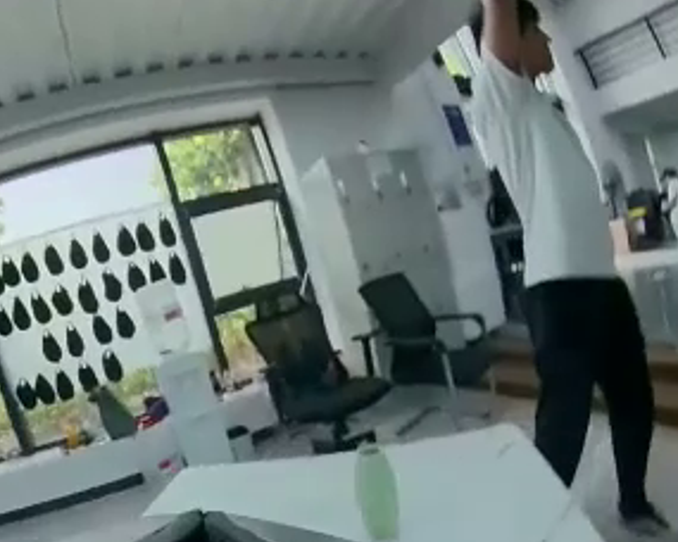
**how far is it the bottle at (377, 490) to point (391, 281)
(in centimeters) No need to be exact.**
Roughly 203 cm.

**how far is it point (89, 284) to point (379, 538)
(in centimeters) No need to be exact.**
Roughly 263 cm.

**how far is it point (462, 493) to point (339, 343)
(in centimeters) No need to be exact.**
Roughly 246 cm.

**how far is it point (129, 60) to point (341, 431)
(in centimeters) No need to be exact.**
Roughly 276 cm.

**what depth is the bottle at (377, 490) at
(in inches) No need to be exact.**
Roughly 17 in.

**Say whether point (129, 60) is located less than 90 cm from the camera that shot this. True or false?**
False.

